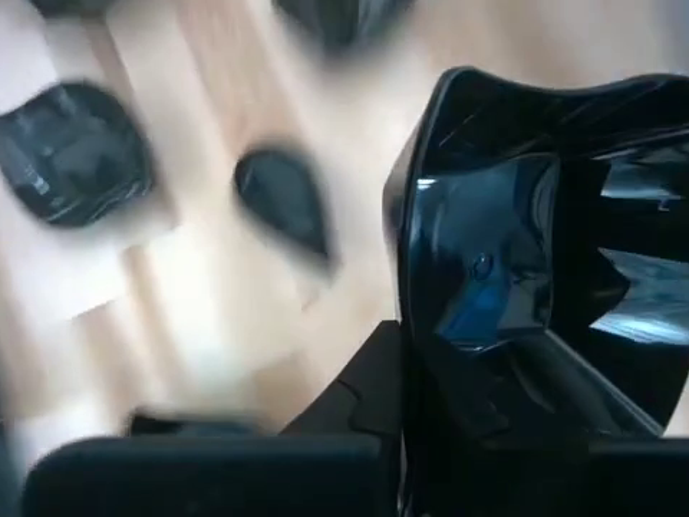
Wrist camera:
Find the distance between the square plate @ <560, 231> and the camera. Report lengths in centimetres. Roughly is fine.
14 centimetres
Tell me if point <685, 162> is farther away than point <665, 65>.
no
How far away from the viewer does point <378, 132> sit, in centimetres? Roughly is fine.
29 centimetres
Estimate, in the real 3D scene, the distance from the square plate @ <560, 231> to point <378, 132>. Report lengths in centimetres. Roughly is fine.
17 centimetres
